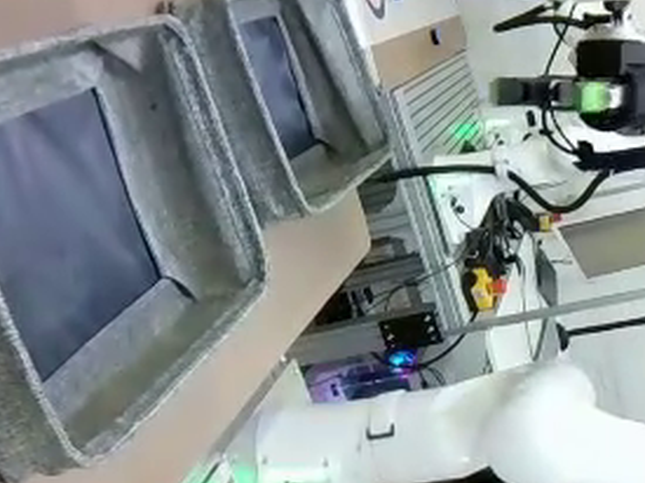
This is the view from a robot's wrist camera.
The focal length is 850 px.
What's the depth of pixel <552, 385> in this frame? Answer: 87.4 centimetres
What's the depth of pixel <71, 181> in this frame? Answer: 57.6 centimetres
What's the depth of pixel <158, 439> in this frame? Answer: 60.8 centimetres
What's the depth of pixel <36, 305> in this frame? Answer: 52.1 centimetres
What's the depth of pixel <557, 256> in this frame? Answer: 308.1 centimetres
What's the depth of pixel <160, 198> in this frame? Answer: 65.3 centimetres
